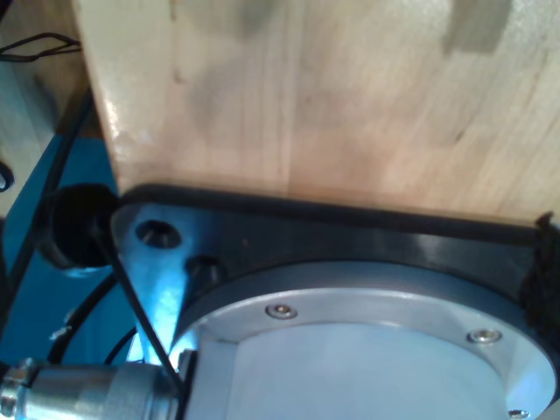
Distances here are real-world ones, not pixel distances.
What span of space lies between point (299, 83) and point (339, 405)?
73mm

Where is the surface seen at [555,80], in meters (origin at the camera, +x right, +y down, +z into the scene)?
(0.052, -0.025, 0.101)

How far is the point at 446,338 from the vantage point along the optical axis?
142 mm

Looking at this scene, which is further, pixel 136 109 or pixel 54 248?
pixel 54 248

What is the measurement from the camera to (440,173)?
0.396 ft

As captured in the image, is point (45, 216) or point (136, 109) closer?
point (136, 109)

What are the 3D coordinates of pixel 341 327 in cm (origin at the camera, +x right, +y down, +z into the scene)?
(1.6, 3.0, 13.8)

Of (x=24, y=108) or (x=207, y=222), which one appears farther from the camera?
(x=24, y=108)

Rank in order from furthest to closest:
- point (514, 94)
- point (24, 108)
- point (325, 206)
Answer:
point (24, 108)
point (325, 206)
point (514, 94)

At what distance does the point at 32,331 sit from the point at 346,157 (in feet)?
2.97

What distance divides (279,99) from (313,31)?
1.6 cm

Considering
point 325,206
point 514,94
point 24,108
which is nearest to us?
point 514,94

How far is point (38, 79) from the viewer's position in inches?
45.53

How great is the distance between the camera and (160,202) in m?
0.13

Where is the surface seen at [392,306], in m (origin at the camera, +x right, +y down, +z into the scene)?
(0.029, 0.024, 0.135)

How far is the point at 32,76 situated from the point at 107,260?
1.16m

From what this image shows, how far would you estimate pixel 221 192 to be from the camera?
0.13 m

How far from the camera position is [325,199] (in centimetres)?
13.0

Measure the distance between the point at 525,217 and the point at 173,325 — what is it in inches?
3.93

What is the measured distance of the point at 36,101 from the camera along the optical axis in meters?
1.20

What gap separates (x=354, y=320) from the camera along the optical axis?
139mm

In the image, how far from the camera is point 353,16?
0.10 meters

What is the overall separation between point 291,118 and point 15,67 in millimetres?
1206
